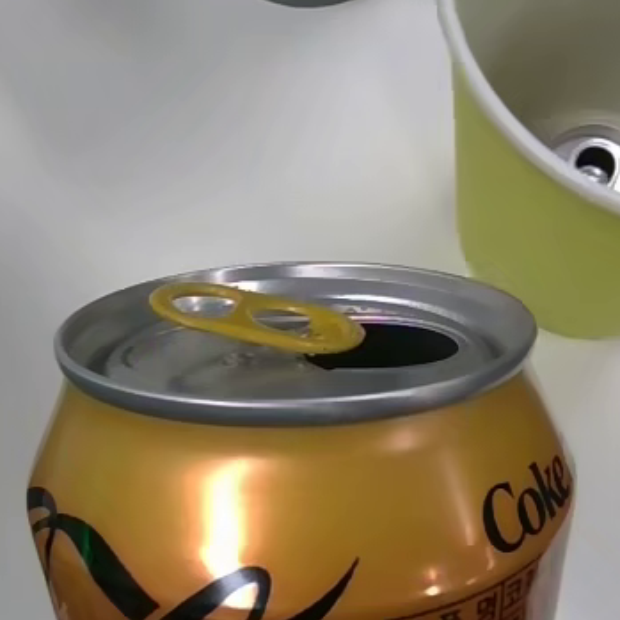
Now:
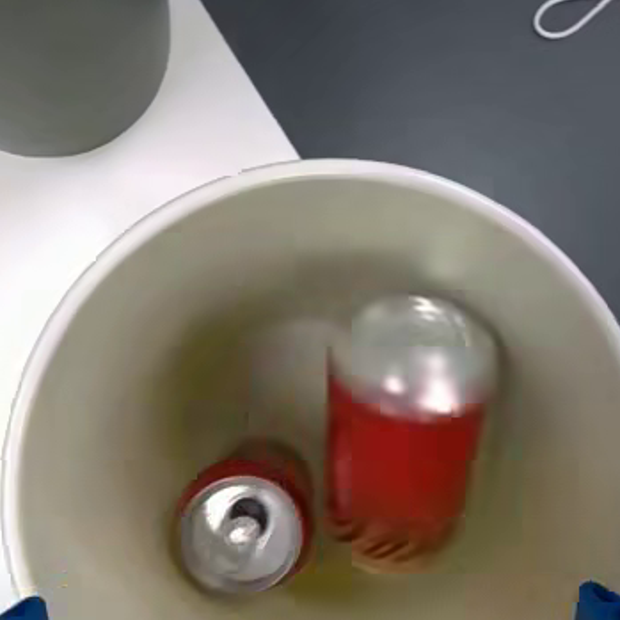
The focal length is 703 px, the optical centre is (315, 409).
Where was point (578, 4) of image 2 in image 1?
out of view
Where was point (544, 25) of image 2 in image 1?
out of view
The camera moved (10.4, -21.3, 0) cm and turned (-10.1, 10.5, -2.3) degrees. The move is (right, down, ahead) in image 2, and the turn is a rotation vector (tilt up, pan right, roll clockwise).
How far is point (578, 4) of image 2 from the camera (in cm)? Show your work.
Same point in image 1: out of view, so can't triangulate
Depth ≈ 52.0 cm
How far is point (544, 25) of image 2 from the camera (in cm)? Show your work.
Same point in image 1: out of view, so can't triangulate
Depth ≈ 51.8 cm
